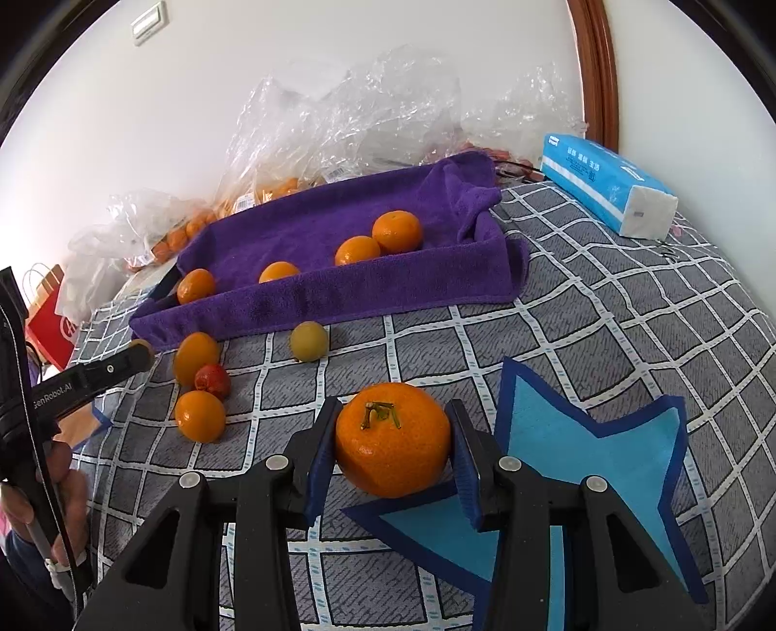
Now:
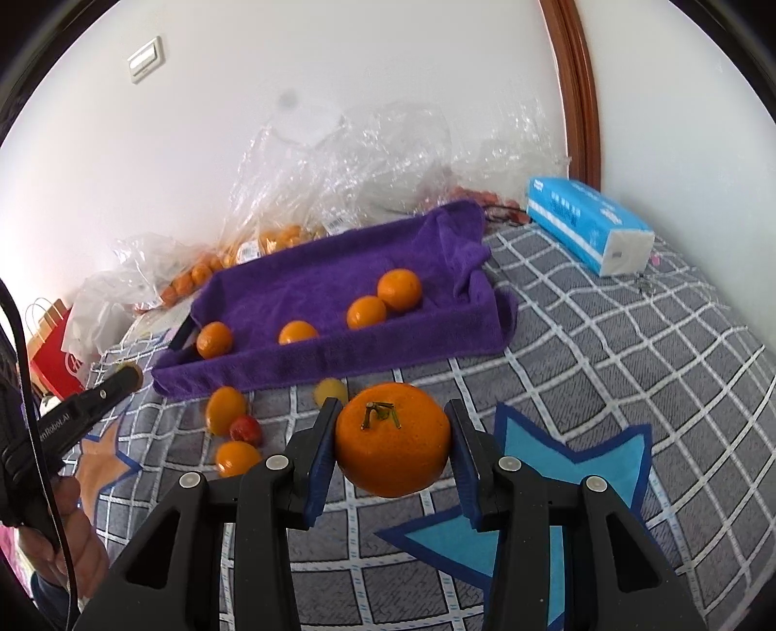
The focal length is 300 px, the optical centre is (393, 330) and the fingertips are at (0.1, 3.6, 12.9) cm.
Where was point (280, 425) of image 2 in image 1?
[251, 376]
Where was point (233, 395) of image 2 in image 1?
[206, 342]
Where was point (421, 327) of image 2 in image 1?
[417, 267]
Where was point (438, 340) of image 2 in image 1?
[436, 283]
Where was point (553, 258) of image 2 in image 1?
[569, 213]
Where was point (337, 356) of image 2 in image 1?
[319, 298]
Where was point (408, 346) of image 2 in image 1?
[401, 289]
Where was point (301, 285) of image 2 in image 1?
[295, 233]
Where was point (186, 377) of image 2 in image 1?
[162, 325]
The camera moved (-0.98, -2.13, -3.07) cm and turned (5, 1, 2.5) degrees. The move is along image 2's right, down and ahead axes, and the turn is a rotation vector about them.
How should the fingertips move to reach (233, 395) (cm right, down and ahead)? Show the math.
Match in image 1: (206, 342)
Lens distortion: too large to triangulate
Estimated depth ~ 20.3 cm
Right of the camera ~ -12.3 cm
Down from the camera ~ 4.9 cm
From the fingertips = (right, down, depth) - fingertips = (-12.3, 4.9, 20.3) - (0.1, 3.6, 12.9) = (-12.4, 1.3, 7.4) cm
Between the fingers? no
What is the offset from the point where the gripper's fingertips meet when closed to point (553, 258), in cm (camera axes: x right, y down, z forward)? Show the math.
Match in image 1: (569, 213)
Lens distortion: too large to triangulate
Estimated depth ~ 27.1 cm
Right of the camera ~ 16.5 cm
Down from the camera ~ -7.4 cm
From the fingertips = (right, down, depth) - fingertips = (16.5, -7.4, 27.1) - (0.1, 3.6, 12.9) = (16.4, -11.0, 14.2) cm
Between the fingers? no
